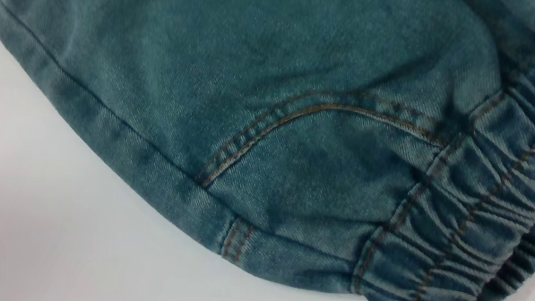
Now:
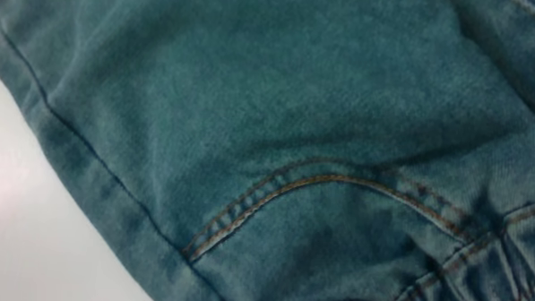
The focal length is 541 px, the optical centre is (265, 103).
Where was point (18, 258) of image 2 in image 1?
[40, 200]
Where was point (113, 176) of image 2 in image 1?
[121, 121]
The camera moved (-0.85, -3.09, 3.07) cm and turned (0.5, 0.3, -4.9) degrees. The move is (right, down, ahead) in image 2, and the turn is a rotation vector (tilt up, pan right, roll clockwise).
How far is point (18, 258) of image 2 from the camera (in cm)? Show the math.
Match in image 1: (40, 200)
Lens distortion: small
With the camera's turn undone = (40, 200) rotated by (-0.5, -0.3, 4.9) degrees = (29, 185)
Shift in y = 185 - 258 = -73 px
Pixels from centre = 185 - 103 = 82 px
Depth = (focal length * move down - pixels from centre * move ahead) / shift = (541 * (-3.09) - 82 * 3.07) / (-73) = (-1671.69 - 251.74) / (-73) = -1923.43 / (-73) = 26.3 cm
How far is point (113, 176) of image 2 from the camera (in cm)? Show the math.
Match in image 1: (121, 121)
Lens distortion: small
With the camera's turn undone = (121, 121) rotated by (-0.5, -0.3, 4.9) degrees = (117, 113)
Shift in y = 113 - 176 = -63 px
Pixels from centre = 113 - 103 = 10 px
Depth = (focal length * move down - pixels from centre * move ahead) / shift = (541 * (-3.09) - 10 * 3.07) / (-63) = (-1671.69 - 30.7) / (-63) = -1702.39 / (-63) = 27.0 cm
